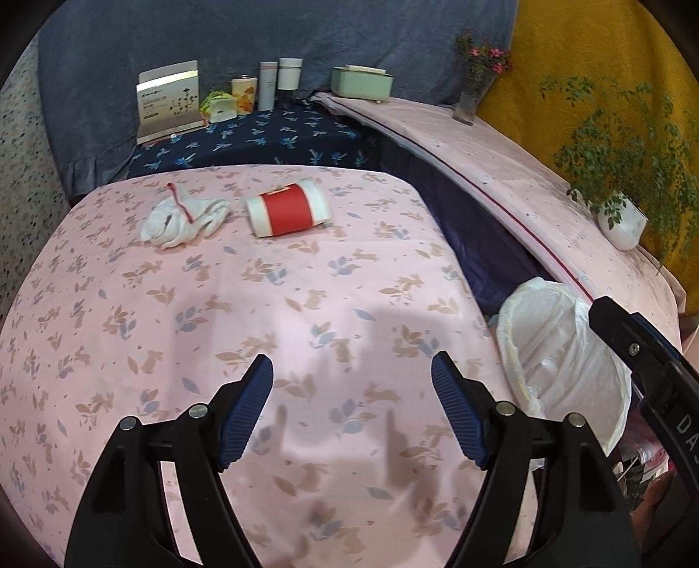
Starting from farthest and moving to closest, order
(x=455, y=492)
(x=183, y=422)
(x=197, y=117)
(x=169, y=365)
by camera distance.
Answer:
(x=197, y=117) → (x=169, y=365) → (x=455, y=492) → (x=183, y=422)

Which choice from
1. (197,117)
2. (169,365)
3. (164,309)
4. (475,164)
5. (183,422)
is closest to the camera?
(183,422)

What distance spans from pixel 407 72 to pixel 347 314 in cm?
111.8

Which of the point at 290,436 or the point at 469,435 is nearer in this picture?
the point at 469,435

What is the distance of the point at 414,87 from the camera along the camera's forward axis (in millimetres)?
921

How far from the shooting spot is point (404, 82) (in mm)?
890

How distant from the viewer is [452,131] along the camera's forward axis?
0.705 meters

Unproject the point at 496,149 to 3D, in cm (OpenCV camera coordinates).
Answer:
(47.0, -43.4, 69.7)

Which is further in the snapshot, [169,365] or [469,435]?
[169,365]

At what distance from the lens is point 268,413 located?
175 mm

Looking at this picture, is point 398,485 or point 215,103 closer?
point 398,485

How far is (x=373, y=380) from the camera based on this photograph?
0.678ft

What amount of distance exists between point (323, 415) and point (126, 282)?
24.8 centimetres

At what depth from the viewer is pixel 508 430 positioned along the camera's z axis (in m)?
0.060

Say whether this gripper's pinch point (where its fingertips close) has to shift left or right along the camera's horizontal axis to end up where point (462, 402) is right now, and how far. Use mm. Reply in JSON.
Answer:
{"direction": "right", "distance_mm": 38}

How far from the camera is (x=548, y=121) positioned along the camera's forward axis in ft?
2.246

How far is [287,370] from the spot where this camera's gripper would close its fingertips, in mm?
92

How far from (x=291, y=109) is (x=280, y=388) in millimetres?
964

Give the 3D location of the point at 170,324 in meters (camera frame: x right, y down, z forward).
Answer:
(-0.164, 0.037, 0.204)

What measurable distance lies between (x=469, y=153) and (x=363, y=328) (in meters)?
0.574

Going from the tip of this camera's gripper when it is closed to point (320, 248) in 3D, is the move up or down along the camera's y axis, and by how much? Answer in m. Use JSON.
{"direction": "up", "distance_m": 0.074}

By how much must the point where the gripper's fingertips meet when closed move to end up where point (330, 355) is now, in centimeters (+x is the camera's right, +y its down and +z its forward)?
(-1.7, 2.4, 8.5)

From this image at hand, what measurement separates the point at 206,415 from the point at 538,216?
51.3 cm

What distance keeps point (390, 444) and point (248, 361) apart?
127 millimetres

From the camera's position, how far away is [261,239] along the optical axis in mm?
294

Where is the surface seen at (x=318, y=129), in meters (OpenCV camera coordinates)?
(-0.091, -0.442, 0.677)

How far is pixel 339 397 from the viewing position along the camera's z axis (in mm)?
193
